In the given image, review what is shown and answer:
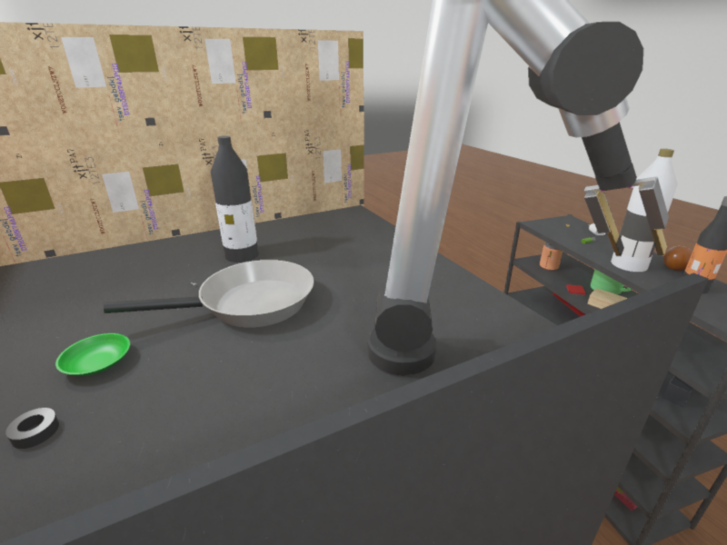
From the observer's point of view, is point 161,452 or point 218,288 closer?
point 161,452

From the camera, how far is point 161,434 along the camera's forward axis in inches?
23.41

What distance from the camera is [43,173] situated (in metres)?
1.035

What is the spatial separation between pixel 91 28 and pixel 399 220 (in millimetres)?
912

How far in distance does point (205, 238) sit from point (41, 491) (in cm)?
81.1

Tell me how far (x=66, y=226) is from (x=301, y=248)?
62.2 centimetres

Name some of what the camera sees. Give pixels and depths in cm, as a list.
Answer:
- pan (240, 294): 93.4 cm
- bottle (234, 203): 101.6 cm
- bowl (93, 354): 74.8 cm

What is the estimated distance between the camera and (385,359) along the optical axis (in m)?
0.693

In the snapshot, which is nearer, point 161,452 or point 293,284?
point 161,452

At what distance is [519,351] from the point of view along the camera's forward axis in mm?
444

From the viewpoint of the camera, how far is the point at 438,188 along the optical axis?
1.883 feet

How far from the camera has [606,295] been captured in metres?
1.218

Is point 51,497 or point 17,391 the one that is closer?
point 51,497

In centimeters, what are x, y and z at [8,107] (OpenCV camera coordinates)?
(-81.8, -38.0, 95.5)

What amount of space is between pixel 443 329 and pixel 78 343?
2.226 feet

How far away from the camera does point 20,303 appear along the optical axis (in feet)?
2.984

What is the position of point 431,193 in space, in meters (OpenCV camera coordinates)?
(0.094, -0.110, 0.577)

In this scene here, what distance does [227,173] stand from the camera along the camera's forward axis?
3.219 ft
